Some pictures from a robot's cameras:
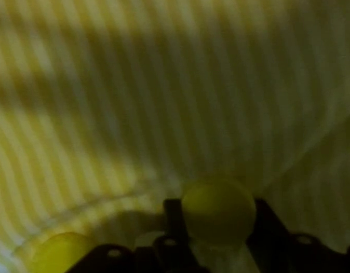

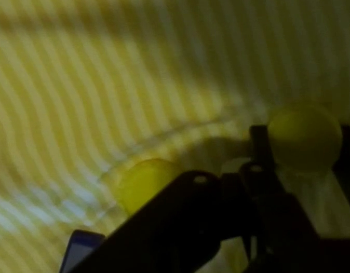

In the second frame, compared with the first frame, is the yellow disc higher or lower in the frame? higher
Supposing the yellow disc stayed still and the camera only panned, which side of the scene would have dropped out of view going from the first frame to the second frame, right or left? right
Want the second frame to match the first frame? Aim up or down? up
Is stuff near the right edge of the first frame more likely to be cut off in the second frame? yes
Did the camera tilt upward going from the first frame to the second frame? no
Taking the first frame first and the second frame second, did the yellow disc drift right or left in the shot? right
